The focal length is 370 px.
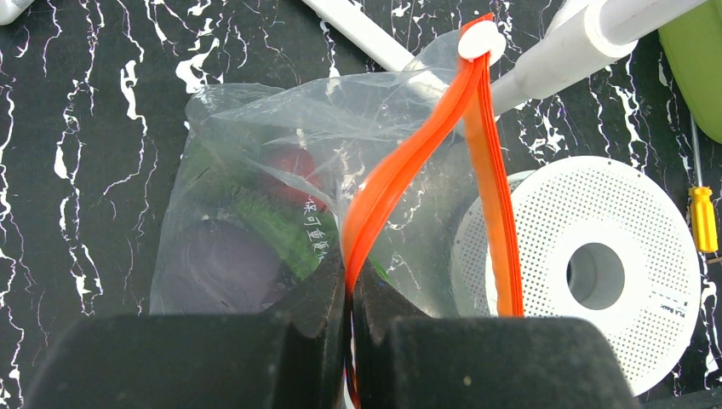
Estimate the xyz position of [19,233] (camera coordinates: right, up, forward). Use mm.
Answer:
(-268, -20, 291)

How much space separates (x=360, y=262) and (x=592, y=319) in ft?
0.893

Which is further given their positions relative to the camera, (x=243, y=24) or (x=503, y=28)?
(x=503, y=28)

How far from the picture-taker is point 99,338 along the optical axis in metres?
0.032

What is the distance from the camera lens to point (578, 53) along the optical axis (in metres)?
0.197

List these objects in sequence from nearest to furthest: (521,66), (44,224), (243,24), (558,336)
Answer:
(558,336)
(521,66)
(44,224)
(243,24)

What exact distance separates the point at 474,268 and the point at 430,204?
76mm

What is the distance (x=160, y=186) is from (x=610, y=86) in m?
0.463

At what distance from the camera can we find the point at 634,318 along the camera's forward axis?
29.9 centimetres

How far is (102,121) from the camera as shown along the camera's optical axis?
1.010 ft

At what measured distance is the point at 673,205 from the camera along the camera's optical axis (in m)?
0.313

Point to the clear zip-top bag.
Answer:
[254,169]

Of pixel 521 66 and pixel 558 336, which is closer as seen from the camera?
pixel 558 336

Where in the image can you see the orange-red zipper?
(399,162)

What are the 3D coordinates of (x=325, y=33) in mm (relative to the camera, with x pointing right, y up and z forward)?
(-27, 165, 347)

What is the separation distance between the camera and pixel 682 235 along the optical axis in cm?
31.2

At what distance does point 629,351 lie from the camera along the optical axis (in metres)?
0.295

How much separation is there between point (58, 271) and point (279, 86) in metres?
0.239

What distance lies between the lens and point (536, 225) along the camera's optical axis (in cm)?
29.0
